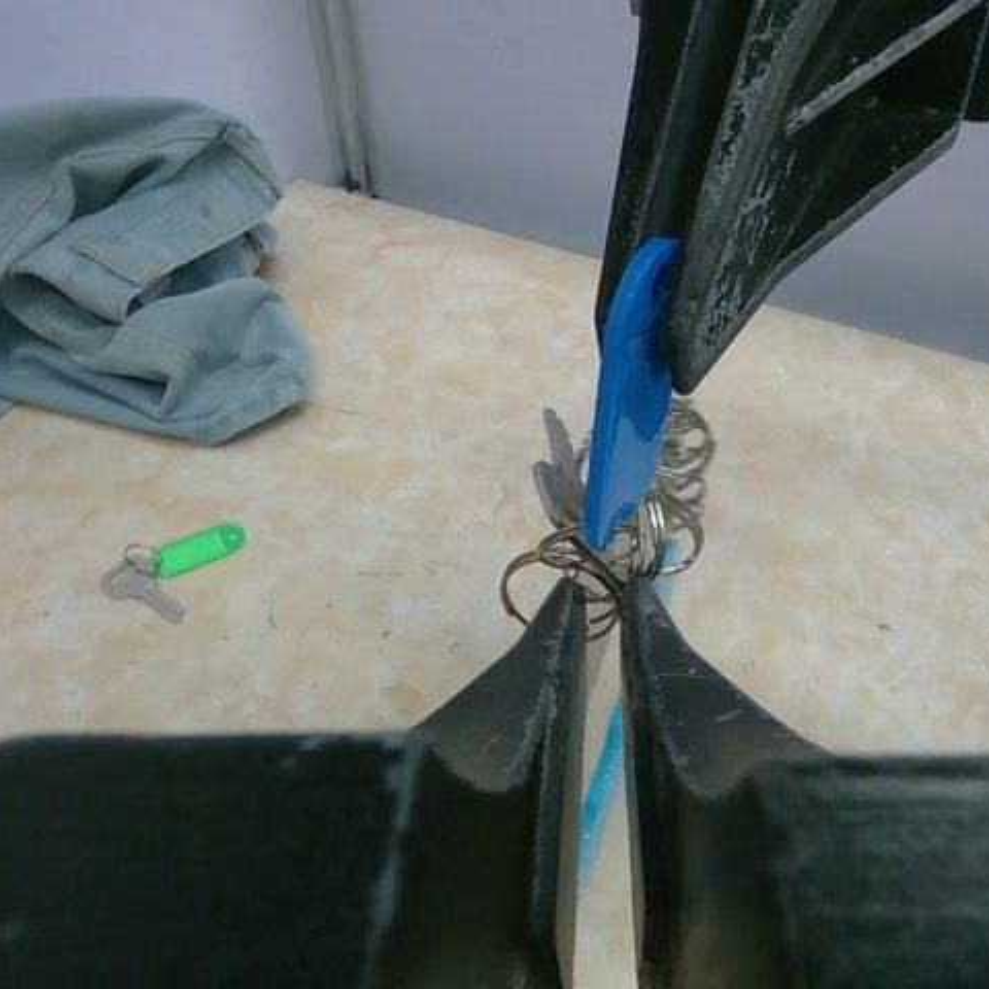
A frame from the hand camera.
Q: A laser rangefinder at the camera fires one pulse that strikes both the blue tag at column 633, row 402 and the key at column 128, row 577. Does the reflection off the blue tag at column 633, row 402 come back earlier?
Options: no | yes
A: yes
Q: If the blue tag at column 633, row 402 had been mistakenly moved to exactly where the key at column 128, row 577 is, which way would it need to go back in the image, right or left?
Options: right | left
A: right
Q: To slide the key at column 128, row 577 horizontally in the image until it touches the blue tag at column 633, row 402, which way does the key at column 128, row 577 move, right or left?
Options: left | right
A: right
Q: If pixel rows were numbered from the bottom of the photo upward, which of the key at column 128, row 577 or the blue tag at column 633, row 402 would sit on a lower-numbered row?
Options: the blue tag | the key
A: the key
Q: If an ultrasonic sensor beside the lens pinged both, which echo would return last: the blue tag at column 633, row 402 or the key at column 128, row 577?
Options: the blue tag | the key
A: the key
